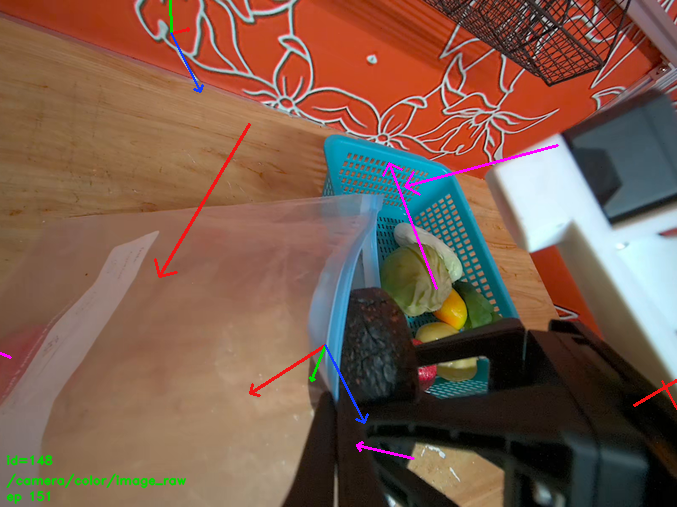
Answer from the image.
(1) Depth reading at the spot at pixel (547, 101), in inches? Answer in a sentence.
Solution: Along the camera's viewing axis, the spot at pixel (547, 101) is 25 inches out.
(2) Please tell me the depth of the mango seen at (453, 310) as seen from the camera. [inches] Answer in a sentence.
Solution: The range from the camera to the mango seen at (453, 310) is 17 inches.
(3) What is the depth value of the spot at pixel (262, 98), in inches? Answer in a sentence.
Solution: The spot at pixel (262, 98) appears at a camera distance of 21 inches.
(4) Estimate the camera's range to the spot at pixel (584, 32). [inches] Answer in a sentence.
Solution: The camera sees the spot at pixel (584, 32) at a depth of 20 inches.
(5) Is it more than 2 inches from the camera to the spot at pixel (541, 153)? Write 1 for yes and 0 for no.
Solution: 1
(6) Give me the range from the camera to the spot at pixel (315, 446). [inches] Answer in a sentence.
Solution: Relative to the camera, the spot at pixel (315, 446) sits at a depth of 3 inches.
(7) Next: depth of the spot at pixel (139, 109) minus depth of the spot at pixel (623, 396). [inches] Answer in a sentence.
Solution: With the spot at pixel (623, 396) set to zero depth, the spot at pixel (139, 109) sits at 12 inches.
